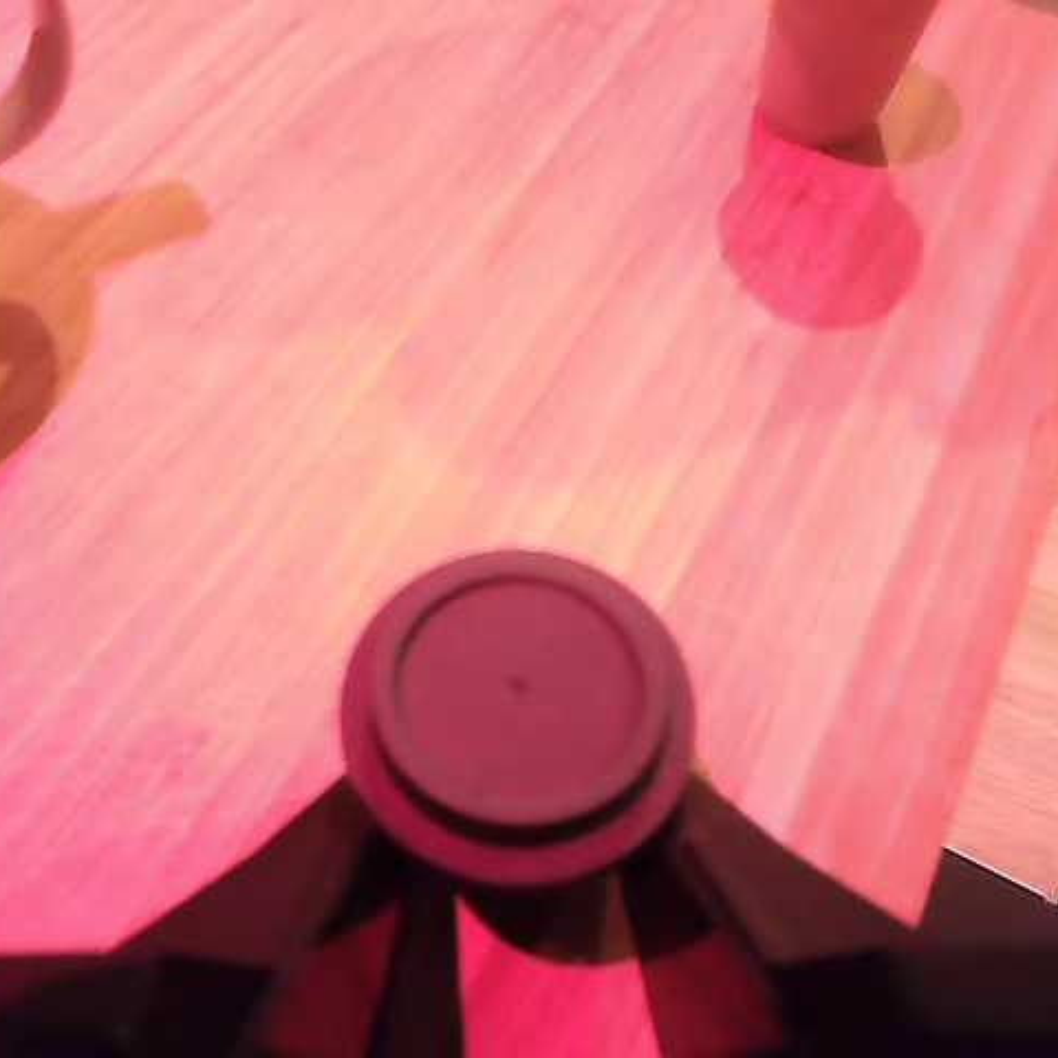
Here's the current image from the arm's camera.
Does the dark brown capsule at pixel 521,706 stretch wider than 3 in? True or false?
=> false
Figure out whether the cream capsule at pixel 834,67 or the dark brown capsule at pixel 521,706 is nearer the camera.
=> the dark brown capsule
